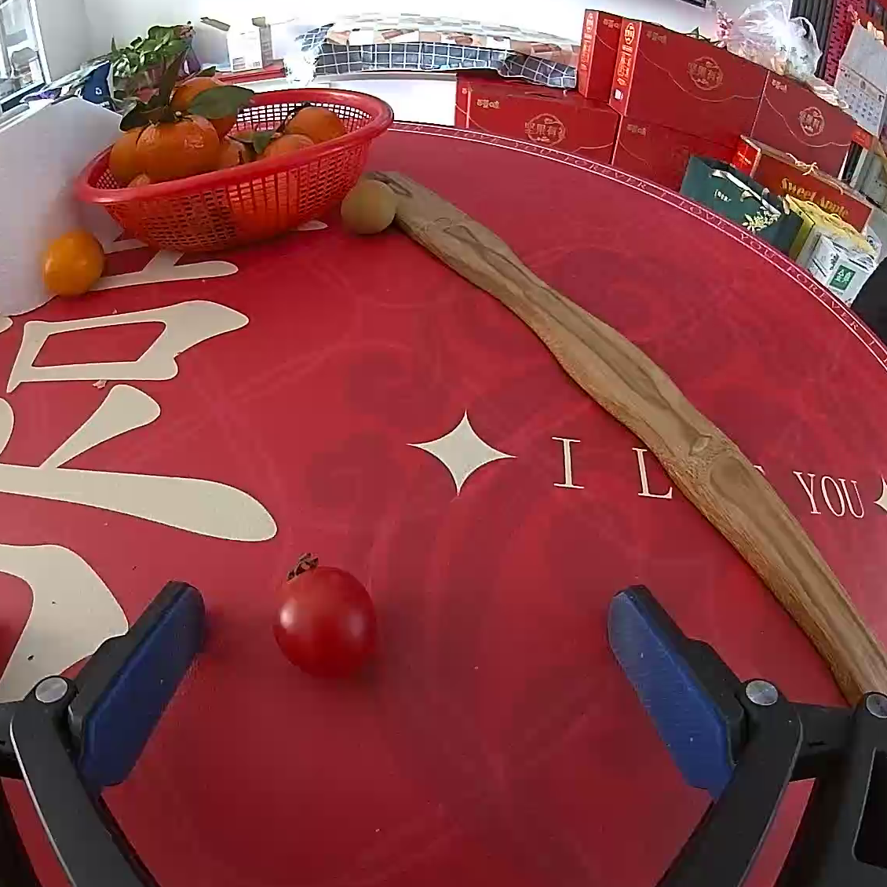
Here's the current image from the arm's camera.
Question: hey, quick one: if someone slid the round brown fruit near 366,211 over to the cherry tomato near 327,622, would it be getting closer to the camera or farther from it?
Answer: closer

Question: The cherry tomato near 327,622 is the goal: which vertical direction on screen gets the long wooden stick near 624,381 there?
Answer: down

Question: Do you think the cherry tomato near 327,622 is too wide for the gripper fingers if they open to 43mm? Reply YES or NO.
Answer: NO

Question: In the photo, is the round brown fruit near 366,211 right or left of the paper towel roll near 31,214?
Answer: right

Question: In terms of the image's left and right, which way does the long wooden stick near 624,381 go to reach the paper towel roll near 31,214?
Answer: left

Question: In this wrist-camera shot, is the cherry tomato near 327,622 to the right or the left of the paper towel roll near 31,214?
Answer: right

